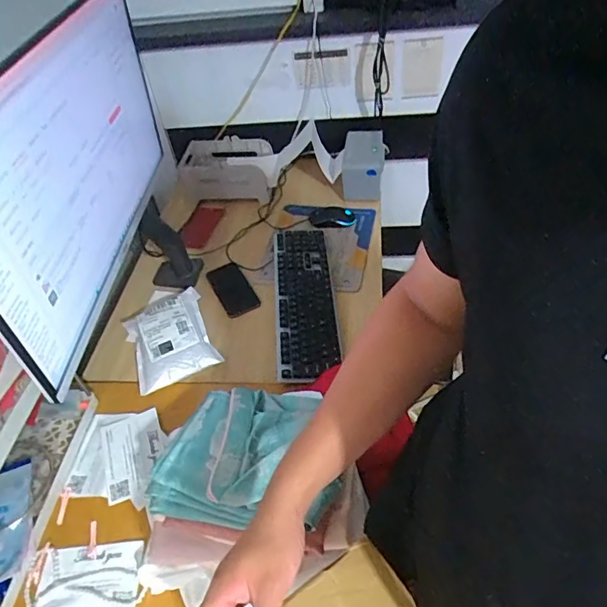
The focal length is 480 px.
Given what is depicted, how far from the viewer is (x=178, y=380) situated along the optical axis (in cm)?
90.6

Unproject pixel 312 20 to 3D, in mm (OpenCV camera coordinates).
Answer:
(21, -691, 1172)

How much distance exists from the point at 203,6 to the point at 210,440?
109.7 cm

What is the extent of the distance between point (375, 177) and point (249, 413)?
75.0cm

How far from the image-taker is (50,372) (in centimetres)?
61.3

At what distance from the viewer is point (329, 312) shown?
987mm

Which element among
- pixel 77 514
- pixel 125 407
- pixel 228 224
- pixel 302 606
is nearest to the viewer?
pixel 302 606

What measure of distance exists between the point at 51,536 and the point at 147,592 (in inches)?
7.42

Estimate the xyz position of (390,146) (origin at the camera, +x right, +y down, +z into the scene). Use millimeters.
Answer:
(232, -419, 1276)

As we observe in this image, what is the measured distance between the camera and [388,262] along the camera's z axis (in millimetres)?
1499

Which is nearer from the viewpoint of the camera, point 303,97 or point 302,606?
point 302,606

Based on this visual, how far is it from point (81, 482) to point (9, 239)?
0.451 meters

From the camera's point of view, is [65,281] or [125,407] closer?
[65,281]

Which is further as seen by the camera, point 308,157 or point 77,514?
point 308,157

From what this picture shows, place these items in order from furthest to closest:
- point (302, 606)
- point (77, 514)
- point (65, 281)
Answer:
point (77, 514)
point (65, 281)
point (302, 606)

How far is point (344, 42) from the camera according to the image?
1160 mm

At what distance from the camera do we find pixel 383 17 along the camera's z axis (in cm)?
108.7

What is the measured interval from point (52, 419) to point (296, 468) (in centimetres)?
60.2

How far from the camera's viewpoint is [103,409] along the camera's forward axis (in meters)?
0.892

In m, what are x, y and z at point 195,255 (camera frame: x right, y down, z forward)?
(-0.265, -0.118, 1.175)

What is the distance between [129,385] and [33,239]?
0.442 m

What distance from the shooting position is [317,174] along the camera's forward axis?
129.1 cm

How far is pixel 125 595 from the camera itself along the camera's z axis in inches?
26.42
